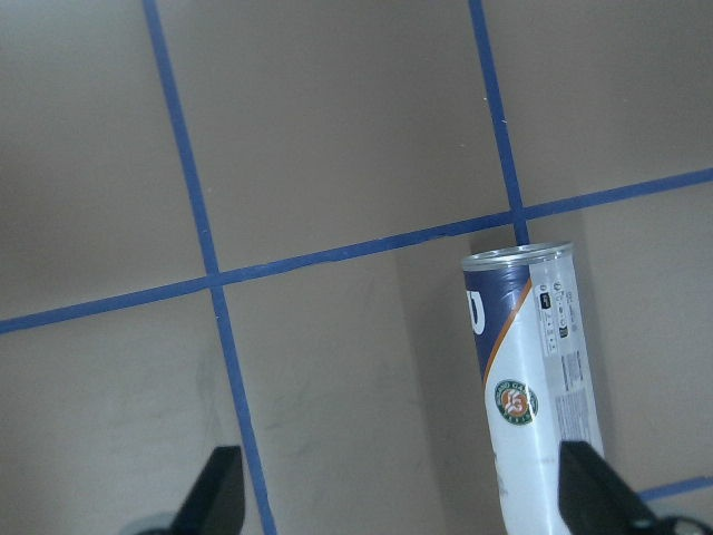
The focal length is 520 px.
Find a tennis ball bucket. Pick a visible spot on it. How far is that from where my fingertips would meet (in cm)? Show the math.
Where the fingertips would meet: at (397, 455), depth ≈ 16.0 cm
Tennis ball bucket: at (533, 390), depth ≈ 33.1 cm
Forward = object depth - fingertip depth = 33.1 - 16.0 = 17.1 cm
Right of the fingertips ≈ 10.0 cm
Down from the fingertips ≈ 2.0 cm
Distance = √(forward² + right² + down²) = √(17.1² + 10.0² + 2.0²) = 19.9 cm
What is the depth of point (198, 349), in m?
0.394
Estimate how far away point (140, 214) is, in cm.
38.7
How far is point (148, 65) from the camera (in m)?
0.381
